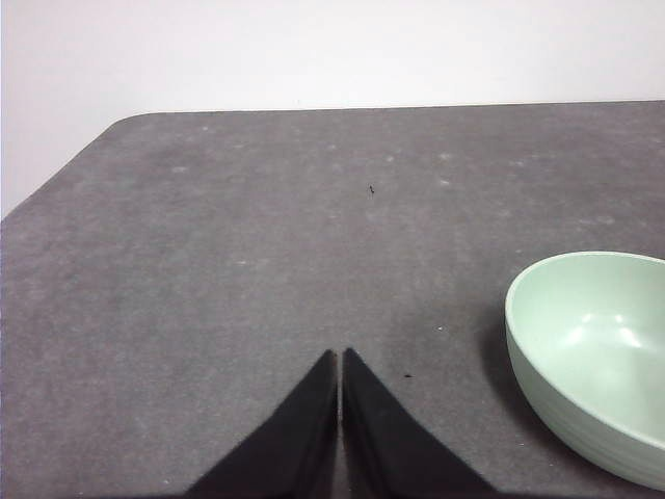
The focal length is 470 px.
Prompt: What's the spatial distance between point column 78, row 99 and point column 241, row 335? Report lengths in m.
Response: About 0.570 m.

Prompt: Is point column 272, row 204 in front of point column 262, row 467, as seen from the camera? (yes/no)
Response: No

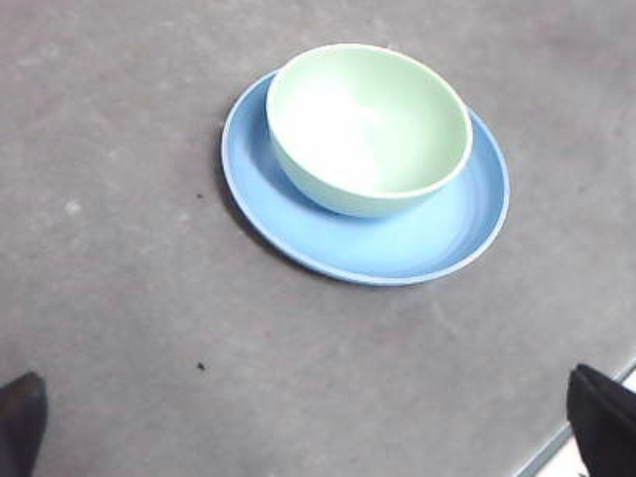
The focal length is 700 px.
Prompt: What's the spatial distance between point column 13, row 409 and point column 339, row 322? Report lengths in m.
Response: About 0.328 m.

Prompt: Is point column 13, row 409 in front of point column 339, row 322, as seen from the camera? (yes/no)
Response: Yes

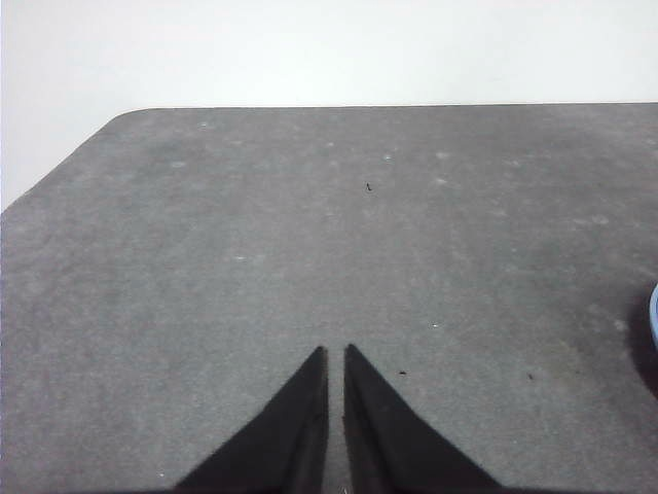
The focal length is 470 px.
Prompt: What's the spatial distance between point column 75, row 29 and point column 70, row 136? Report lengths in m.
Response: About 0.157 m.

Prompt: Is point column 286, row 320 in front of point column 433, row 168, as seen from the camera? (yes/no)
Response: Yes

